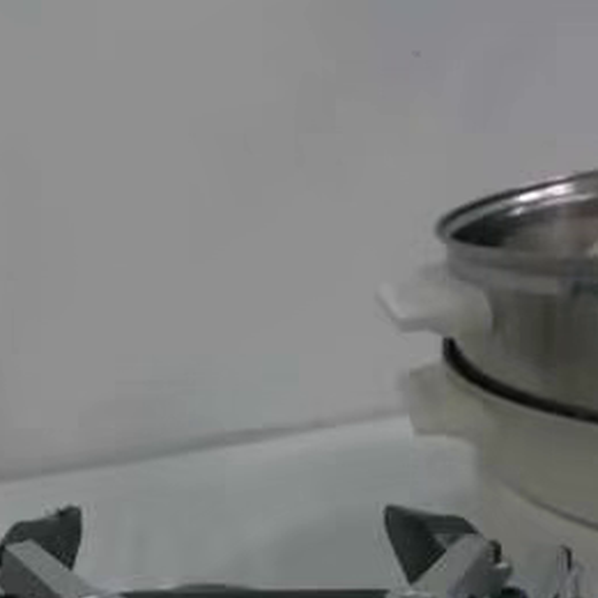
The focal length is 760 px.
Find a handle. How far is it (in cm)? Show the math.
Pixel: (431, 302)
Edges: (386, 313), (481, 294)
Apparent span = sqrt((481 - 386)^2 + (313 - 294)^2) = 97 px
Physical span: about 4.6 cm
Distance = focal length * physical span / apparent span = 760 * 4.6 / 97 = 36.0 cm
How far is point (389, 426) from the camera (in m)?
0.702
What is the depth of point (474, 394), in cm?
37.6
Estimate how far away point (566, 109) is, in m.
0.648
